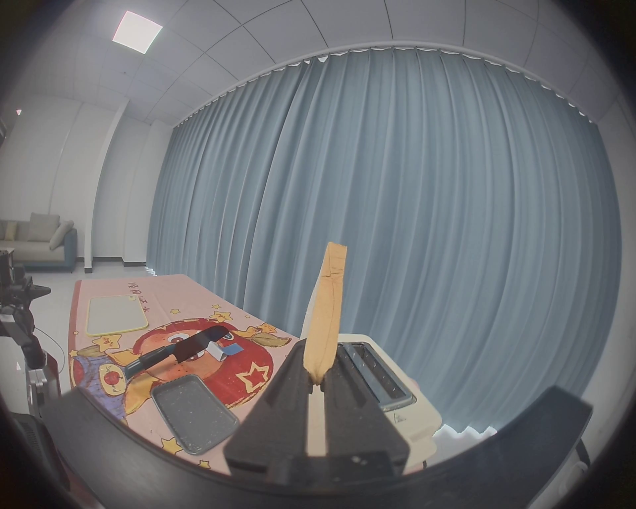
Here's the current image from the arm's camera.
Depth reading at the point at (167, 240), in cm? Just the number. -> 199.0
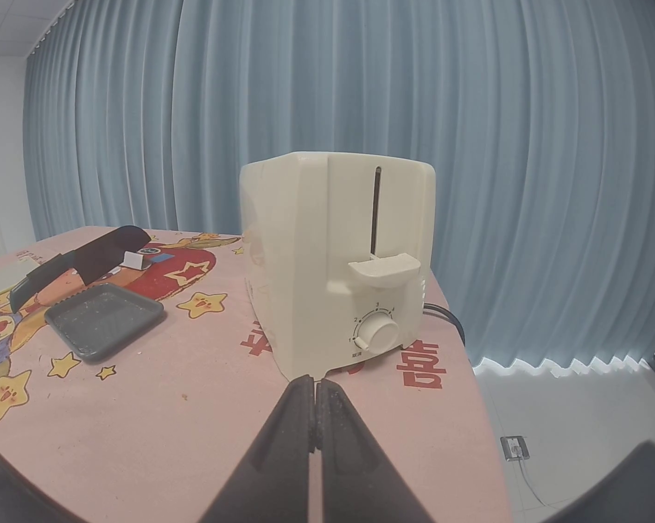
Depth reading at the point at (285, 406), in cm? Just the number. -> 7.0
